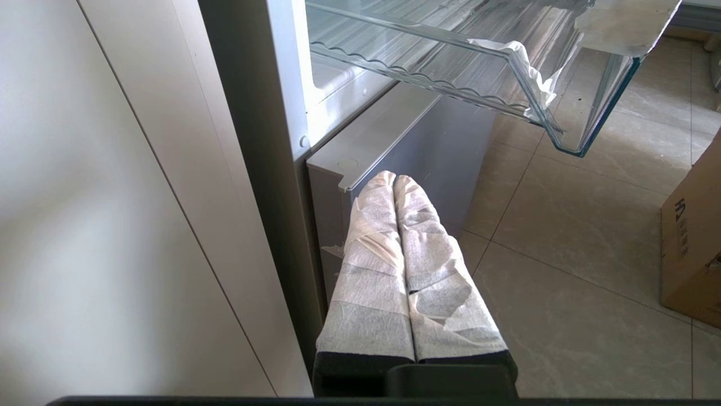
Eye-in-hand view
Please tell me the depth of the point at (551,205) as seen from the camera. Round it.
~5 feet.

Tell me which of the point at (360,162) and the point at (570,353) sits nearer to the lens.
The point at (360,162).

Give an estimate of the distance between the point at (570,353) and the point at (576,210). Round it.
~2 feet.

